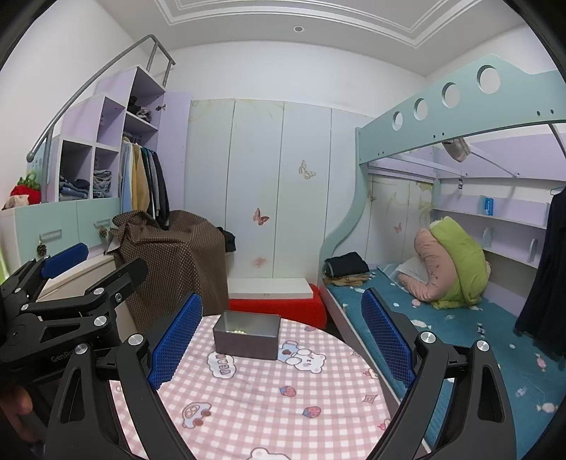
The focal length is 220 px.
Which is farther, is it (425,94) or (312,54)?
(312,54)

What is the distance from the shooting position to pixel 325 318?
1.532 metres

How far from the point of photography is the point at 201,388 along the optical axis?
32.9 cm

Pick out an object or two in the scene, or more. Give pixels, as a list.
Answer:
- beads [238, 332]

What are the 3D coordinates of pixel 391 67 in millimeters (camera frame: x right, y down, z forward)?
(1195, -1790, 1582)

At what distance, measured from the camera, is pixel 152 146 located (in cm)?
146.0

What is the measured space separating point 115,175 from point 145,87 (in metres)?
0.837

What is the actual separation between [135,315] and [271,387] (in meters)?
1.070

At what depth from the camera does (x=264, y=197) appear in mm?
1716

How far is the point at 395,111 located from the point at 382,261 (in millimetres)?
1322

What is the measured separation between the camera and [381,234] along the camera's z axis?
1.820 meters

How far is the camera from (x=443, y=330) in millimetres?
872

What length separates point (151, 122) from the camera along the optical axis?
142.0cm

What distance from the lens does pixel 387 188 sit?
1752mm

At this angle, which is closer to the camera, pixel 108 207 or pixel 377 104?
pixel 108 207

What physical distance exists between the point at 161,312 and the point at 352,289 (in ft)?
4.128

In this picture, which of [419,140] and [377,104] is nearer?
[419,140]

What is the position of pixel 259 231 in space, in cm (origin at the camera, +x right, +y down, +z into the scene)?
(-15.3, -3.3, 175.9)
